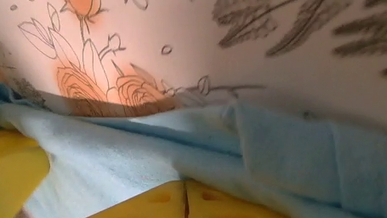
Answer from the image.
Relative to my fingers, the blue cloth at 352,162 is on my right.
